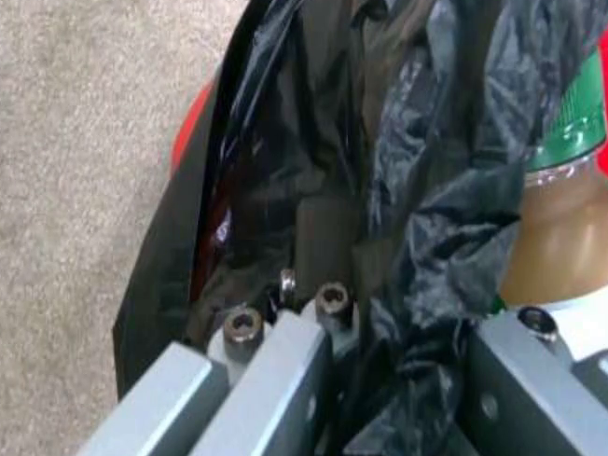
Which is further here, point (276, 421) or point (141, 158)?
point (141, 158)

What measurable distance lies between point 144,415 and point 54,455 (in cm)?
28.0

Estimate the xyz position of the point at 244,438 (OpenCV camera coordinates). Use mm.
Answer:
(-9, 25, 74)

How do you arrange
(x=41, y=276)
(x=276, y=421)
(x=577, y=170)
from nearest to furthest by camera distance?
(x=276, y=421)
(x=577, y=170)
(x=41, y=276)

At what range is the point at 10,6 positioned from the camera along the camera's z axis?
315 millimetres

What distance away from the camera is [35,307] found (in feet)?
0.99

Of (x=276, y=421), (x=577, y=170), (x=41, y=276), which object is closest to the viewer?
(x=276, y=421)

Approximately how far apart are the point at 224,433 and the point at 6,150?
0.30 m

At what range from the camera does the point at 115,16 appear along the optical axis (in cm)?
35.6

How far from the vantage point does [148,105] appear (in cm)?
35.9

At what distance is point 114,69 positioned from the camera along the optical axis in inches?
13.67

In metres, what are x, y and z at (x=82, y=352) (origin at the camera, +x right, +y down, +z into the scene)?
(-0.150, 0.063, 0.316)

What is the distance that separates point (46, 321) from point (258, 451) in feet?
0.93

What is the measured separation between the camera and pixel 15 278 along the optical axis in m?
0.30

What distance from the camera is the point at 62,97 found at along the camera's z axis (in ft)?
1.06

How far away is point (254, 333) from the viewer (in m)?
0.10

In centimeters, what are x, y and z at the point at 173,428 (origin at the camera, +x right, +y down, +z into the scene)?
(-2.2, 2.5, 7.9)

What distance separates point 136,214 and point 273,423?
29.3 centimetres

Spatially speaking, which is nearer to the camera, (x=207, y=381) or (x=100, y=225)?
(x=207, y=381)

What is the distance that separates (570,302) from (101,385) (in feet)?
0.98

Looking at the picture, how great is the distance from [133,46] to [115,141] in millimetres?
64

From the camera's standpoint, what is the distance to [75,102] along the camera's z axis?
329mm

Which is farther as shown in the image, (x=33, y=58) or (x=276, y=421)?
(x=33, y=58)
